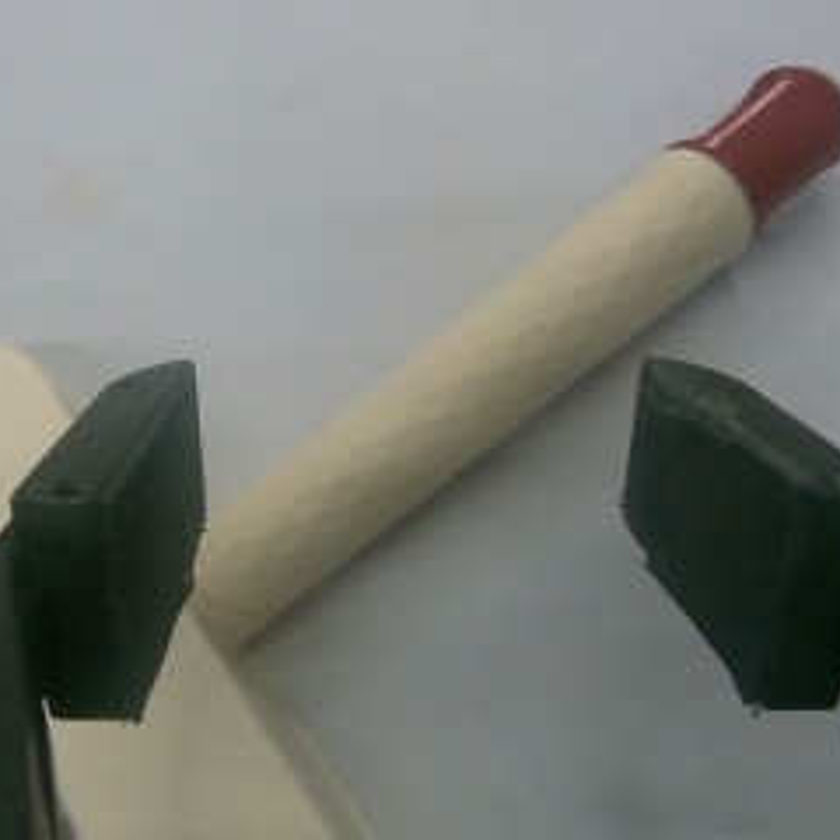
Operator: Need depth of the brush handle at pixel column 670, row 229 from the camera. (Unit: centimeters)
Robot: 13.4 centimeters.
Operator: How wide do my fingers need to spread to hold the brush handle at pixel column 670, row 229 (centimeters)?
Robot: 2.1 centimeters.
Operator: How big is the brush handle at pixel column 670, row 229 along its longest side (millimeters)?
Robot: 145 millimeters.
